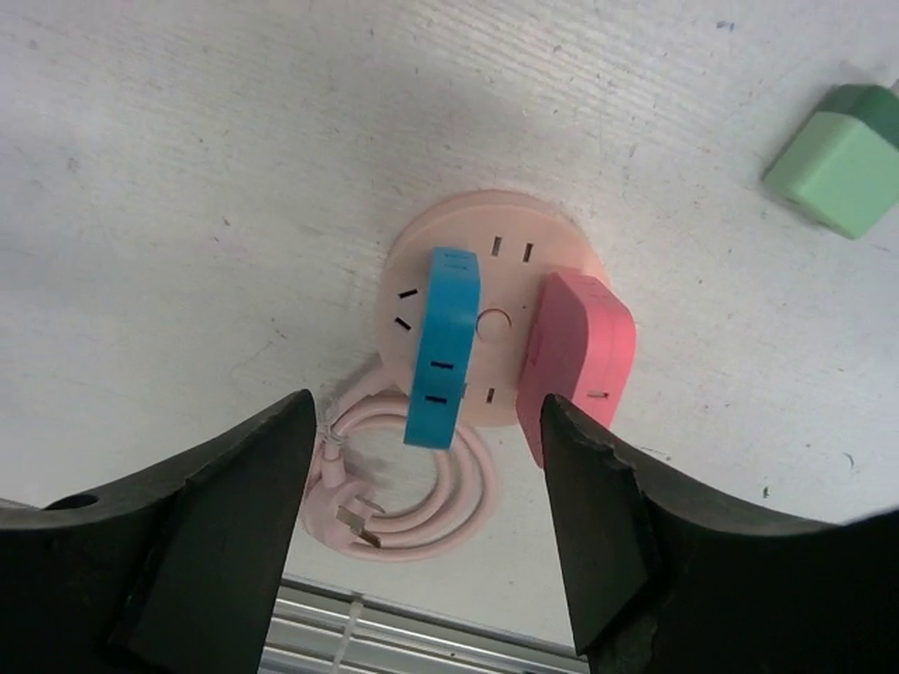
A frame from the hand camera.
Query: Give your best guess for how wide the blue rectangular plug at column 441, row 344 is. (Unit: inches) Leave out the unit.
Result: 0.7
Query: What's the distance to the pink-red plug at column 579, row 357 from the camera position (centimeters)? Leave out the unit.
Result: 17.5
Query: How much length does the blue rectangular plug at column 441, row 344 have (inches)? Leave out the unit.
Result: 2.7
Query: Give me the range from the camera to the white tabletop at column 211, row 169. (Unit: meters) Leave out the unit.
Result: 0.232
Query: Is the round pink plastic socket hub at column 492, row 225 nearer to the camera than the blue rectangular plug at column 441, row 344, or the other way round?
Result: blue rectangular plug
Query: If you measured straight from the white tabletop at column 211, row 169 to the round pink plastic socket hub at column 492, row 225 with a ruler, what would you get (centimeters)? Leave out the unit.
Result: 12.3
